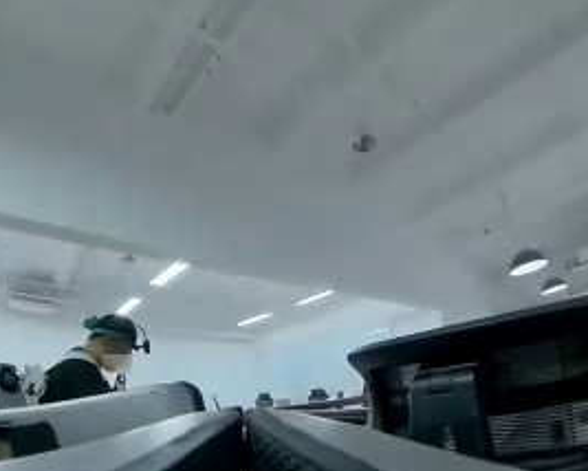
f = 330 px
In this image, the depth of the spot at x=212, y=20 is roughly 243.1 centimeters.
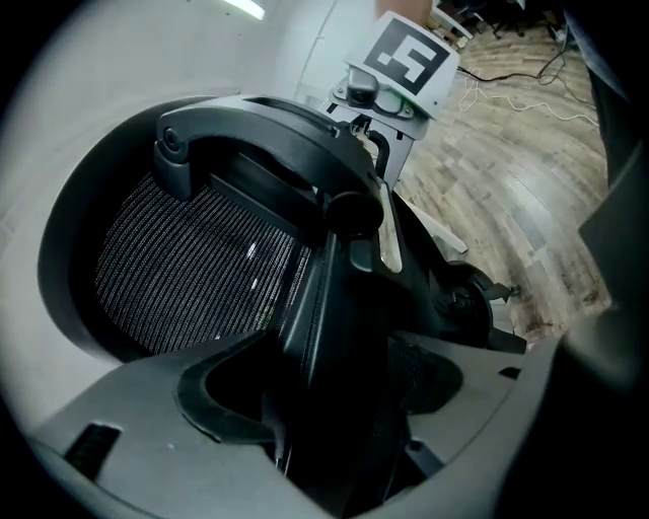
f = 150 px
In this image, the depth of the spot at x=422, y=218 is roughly 91.3 centimeters.
